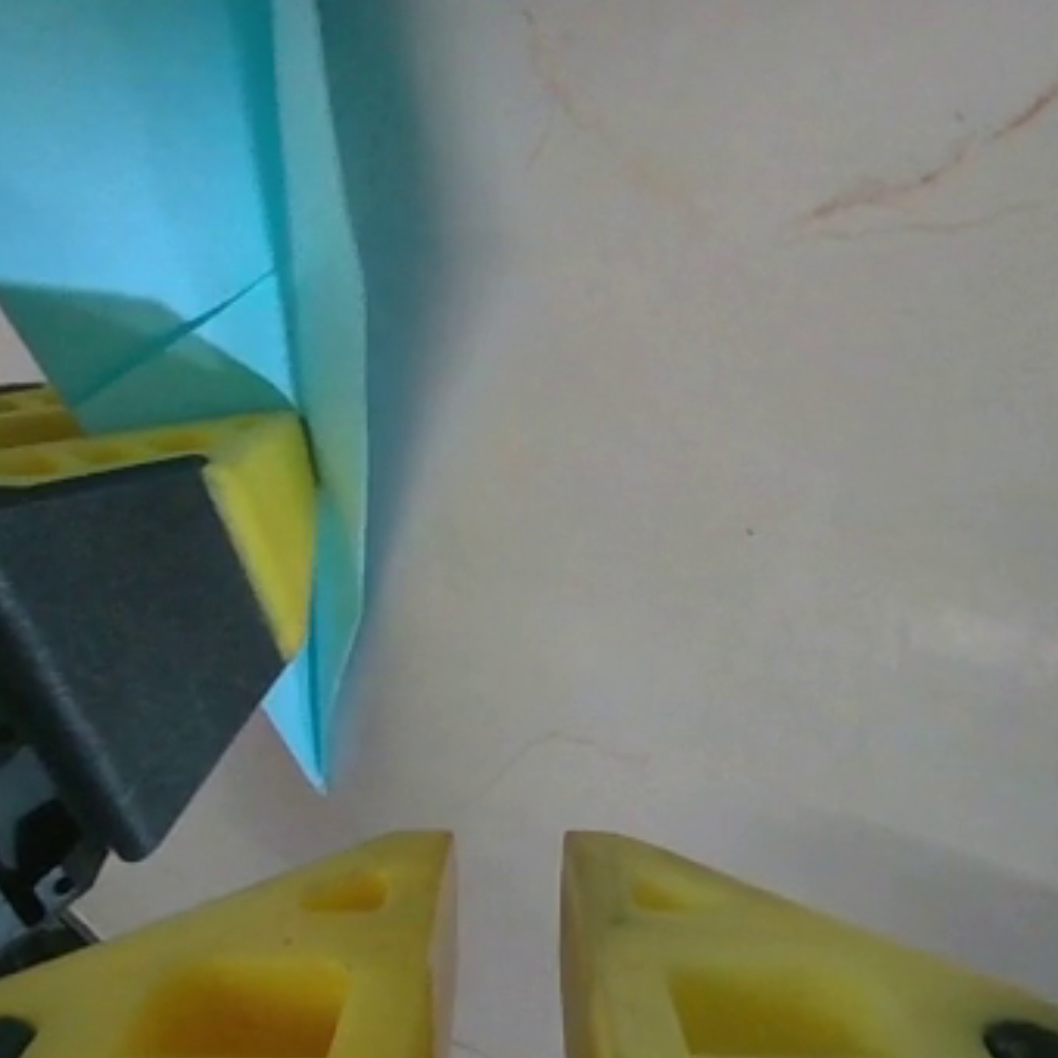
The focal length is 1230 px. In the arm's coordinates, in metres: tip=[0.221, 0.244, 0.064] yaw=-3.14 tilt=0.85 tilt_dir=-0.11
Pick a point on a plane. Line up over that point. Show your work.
Plane: pixel (32, 17)
Where the gripper would land: (901, 645)
Error right in the image ≈ -0.107 m
Error up in the image ≈ 0.059 m
Image right, in the arm's axes = (cos(yaw), sin(yaw)) = (cos(-3.14), sin(-3.14)) = (-1.000, -0.002)
Image up, in the arm's axes = (-sin(yaw), cos(yaw)) = (0.002, -1.000)
Move = error right · image right + error up · image up = -0.107 · (-1.000, -0.002) + 0.059 · (0.002, -1.000) = (0.107, -0.059) m
Target = tip + move = (0.221, 0.244) + (0.107, -0.059) = (0.328, 0.185) m
Distance to move = √(0.107² + (-0.059)²) = 0.122 m
Lined up already (within 0.02 m)? 0.122 ≥ 0.02, so no
